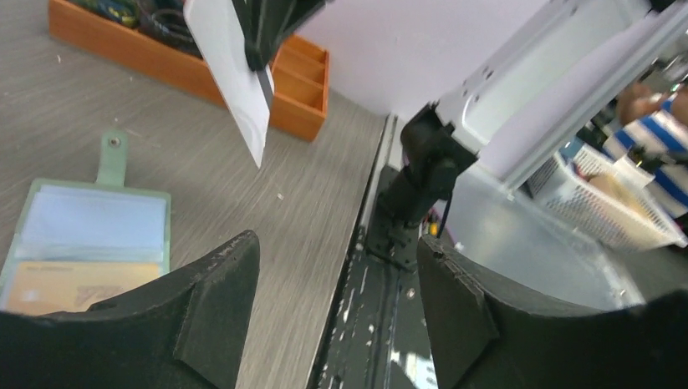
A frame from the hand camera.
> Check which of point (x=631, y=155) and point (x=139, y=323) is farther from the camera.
point (x=631, y=155)
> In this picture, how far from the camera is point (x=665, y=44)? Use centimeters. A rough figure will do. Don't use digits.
fifty-five centimetres
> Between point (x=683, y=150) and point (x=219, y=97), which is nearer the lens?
point (x=219, y=97)
